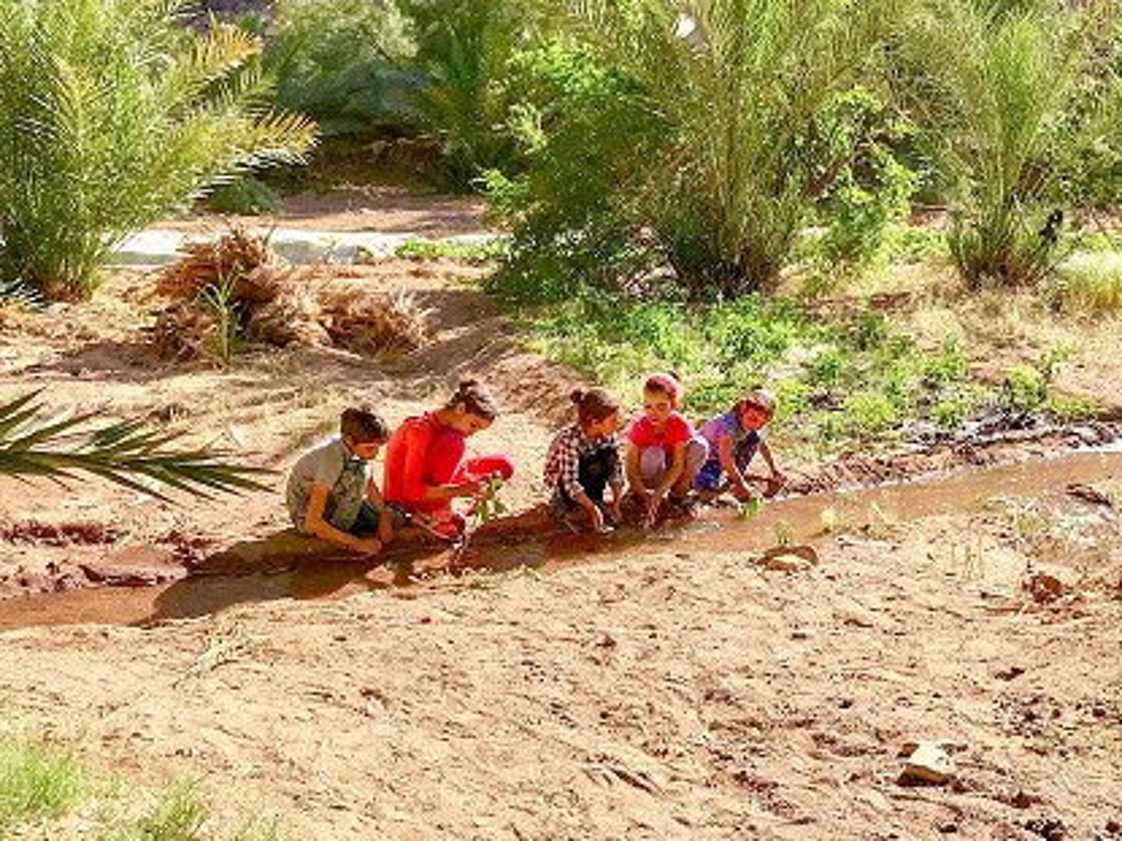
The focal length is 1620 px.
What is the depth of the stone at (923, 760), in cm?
348.6
